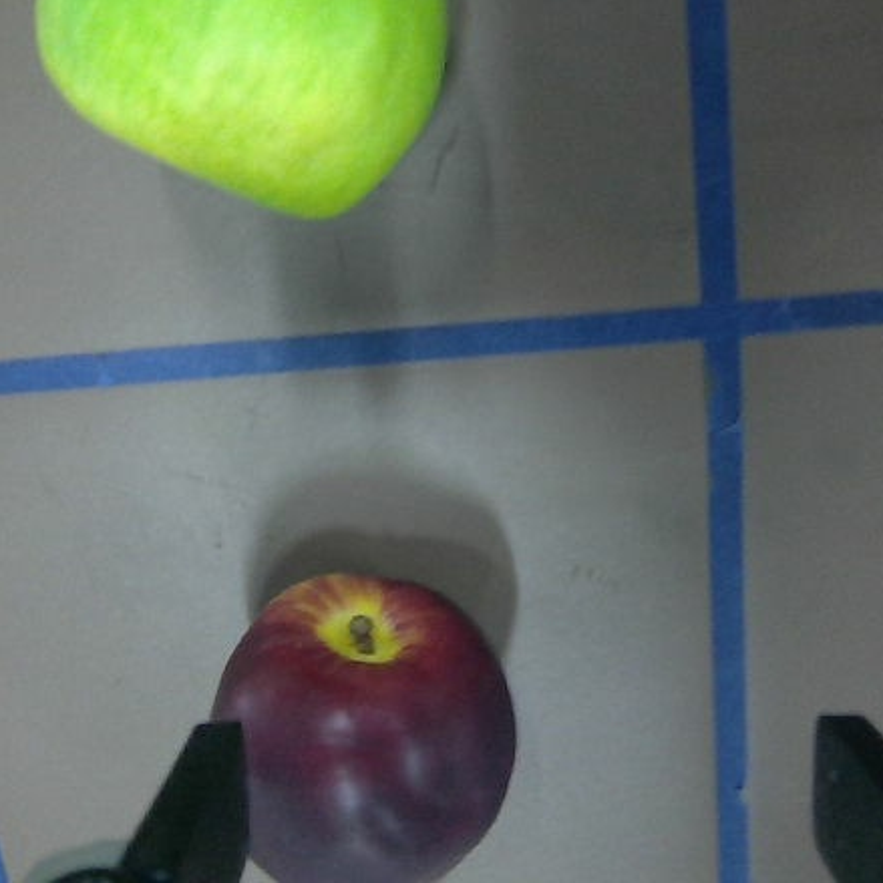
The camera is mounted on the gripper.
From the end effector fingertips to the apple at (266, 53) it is 12.7 cm.
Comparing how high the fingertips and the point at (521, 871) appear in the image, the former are higher.
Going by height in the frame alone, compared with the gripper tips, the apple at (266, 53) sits higher.
